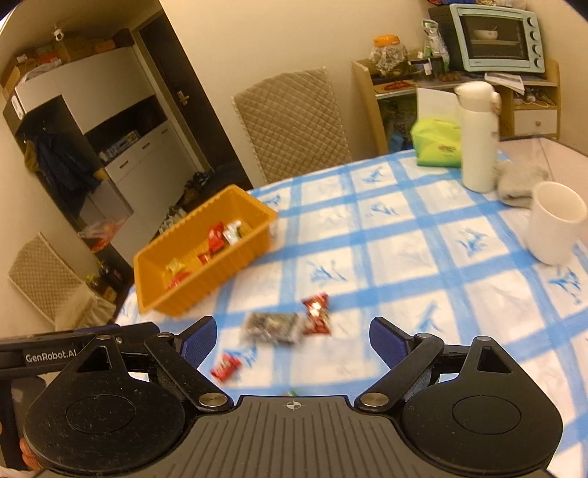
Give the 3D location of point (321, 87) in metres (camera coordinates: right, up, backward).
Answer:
(0.113, 0.690, -0.986)

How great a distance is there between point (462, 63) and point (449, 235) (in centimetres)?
92.6

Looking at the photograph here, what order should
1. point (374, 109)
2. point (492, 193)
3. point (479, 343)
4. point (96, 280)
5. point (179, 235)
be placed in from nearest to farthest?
1. point (479, 343)
2. point (492, 193)
3. point (179, 235)
4. point (374, 109)
5. point (96, 280)

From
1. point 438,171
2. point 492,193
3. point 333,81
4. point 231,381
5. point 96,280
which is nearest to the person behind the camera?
point 231,381

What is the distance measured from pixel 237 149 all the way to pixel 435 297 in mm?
1394

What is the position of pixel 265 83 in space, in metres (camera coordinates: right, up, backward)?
(-0.117, 0.722, -0.999)

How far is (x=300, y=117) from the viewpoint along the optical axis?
1.078 metres

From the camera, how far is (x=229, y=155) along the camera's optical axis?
10.227 feet

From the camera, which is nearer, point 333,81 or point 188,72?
point 333,81

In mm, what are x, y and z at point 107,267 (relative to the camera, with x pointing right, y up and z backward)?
(-1595, -115, -1960)

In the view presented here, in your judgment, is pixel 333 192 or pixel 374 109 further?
pixel 374 109

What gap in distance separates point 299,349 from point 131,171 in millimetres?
2478

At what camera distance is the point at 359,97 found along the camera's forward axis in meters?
1.147

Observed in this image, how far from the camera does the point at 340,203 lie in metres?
0.505

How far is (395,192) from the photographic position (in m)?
0.470

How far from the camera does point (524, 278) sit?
256 millimetres

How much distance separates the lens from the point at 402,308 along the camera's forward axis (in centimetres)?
30.8

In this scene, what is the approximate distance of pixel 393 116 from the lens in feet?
3.711

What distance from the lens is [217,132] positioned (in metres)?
2.915

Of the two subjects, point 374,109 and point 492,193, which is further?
point 374,109

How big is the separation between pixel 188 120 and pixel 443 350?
346.5 centimetres

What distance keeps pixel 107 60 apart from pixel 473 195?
313.5 cm

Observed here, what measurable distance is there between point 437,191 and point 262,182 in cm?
125.0
